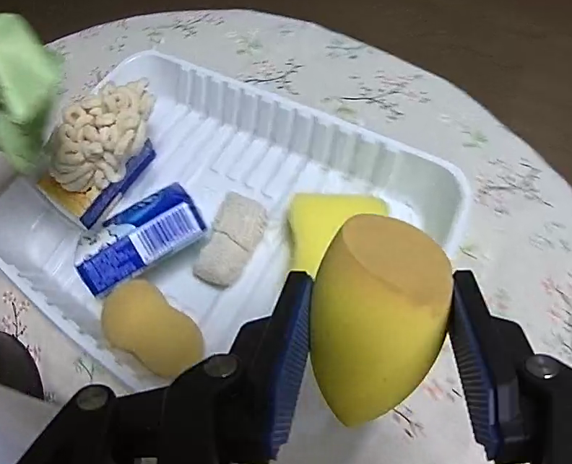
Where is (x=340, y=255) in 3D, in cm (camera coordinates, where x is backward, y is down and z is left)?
(-11.1, 0.6, -1.4)

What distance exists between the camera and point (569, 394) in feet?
0.208

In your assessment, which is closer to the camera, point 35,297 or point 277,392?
point 277,392

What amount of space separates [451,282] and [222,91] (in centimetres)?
23.9

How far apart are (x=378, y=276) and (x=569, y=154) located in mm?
949

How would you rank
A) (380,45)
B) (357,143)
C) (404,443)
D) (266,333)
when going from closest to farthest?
(266,333), (404,443), (357,143), (380,45)

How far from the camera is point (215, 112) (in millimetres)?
313

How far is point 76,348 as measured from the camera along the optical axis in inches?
9.56

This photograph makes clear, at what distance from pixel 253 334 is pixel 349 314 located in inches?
0.92

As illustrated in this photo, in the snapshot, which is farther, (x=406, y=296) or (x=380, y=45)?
(x=380, y=45)

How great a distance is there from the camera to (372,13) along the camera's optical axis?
42.91 inches

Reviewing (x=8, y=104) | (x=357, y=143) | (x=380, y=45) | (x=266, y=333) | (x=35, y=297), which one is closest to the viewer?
(x=266, y=333)

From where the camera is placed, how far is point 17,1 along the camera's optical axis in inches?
53.98

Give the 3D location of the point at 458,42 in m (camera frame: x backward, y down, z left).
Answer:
(-1.012, -0.493, -0.440)

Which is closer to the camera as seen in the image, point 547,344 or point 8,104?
point 8,104

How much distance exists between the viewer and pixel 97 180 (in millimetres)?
255

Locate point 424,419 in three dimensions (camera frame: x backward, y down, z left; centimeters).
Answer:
(-20.9, 10.0, -6.7)

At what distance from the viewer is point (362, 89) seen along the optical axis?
1.047 feet

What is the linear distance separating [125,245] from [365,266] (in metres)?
0.153

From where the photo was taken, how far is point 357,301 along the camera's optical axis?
0.336ft

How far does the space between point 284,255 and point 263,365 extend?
0.174 m

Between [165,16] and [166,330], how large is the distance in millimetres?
313

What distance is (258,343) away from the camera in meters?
0.093
